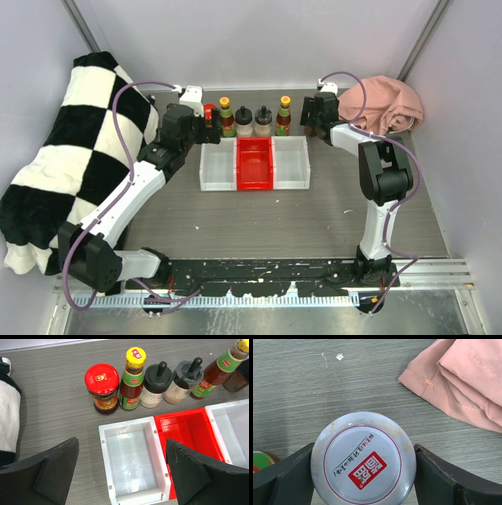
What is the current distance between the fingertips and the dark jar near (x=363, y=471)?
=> Looks like 0.040 m.
